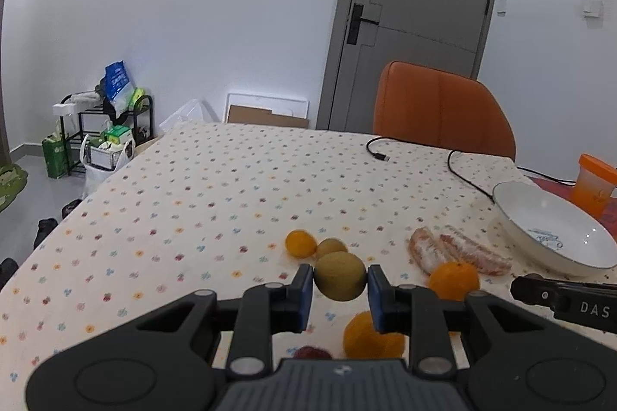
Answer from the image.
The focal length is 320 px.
the orange fruit at (300, 243) physical width: 0.026 m
distant one of the white plate at (550, 228), the yellow-green fruit at (339, 273): The white plate
the orange fruit at (300, 243) range from camera: 0.269 m
